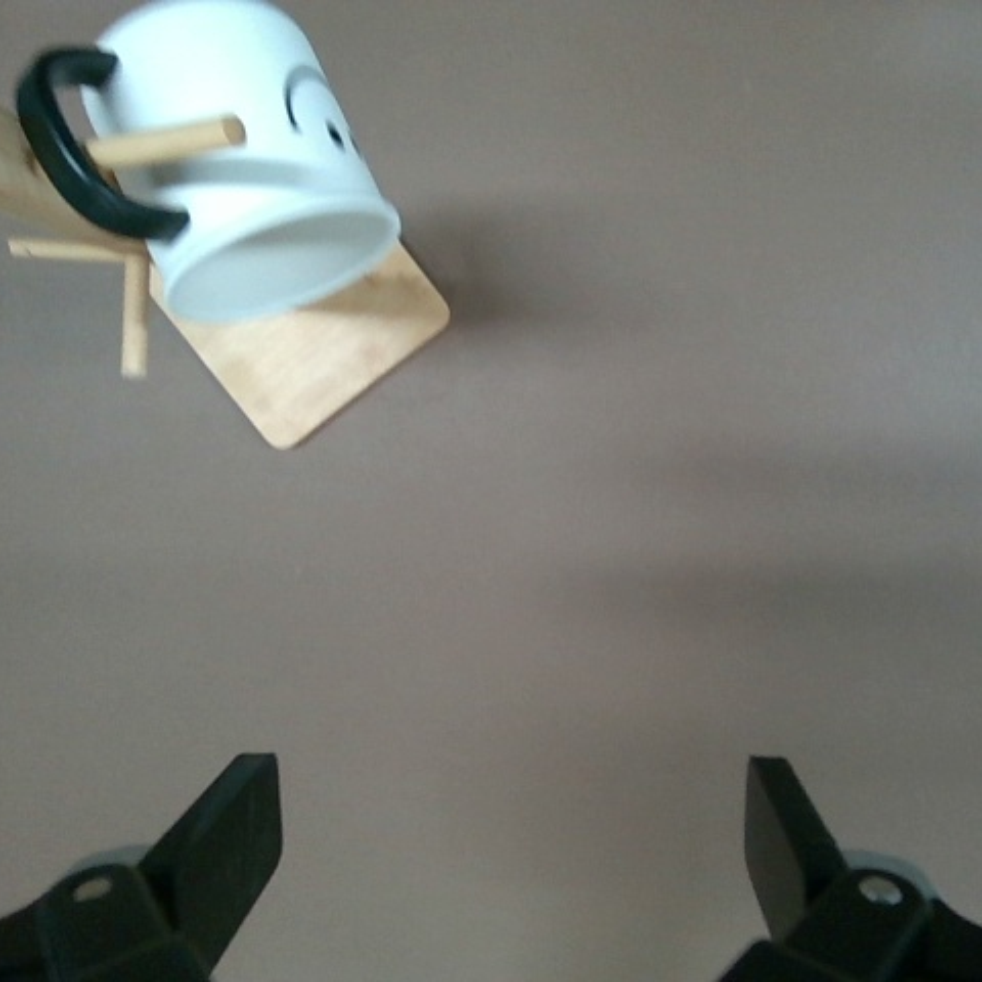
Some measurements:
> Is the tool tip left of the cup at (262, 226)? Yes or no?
no
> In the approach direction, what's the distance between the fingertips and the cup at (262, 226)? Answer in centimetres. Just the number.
12.6
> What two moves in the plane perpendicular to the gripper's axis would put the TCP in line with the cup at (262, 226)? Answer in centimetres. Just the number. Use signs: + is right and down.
[-9.5, -14.8]
